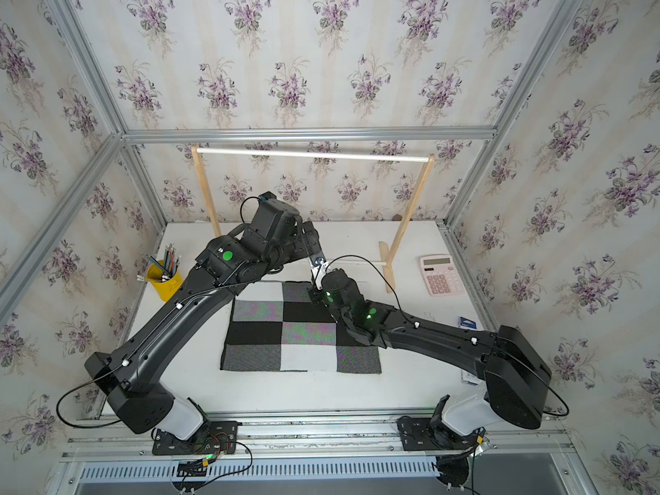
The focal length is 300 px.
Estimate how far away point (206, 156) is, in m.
1.057
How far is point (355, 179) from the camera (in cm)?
114.2
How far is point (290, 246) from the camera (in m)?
0.572
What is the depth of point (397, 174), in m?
1.118
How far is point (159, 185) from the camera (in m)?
1.139
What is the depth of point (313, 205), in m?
1.214
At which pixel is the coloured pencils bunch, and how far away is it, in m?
(167, 271), 0.957 m
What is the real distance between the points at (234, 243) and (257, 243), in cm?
3.7
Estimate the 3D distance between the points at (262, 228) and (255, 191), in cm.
73.3
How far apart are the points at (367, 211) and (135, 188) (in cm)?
89.1
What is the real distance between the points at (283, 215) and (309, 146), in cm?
64.5
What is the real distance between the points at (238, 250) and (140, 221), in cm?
84.3
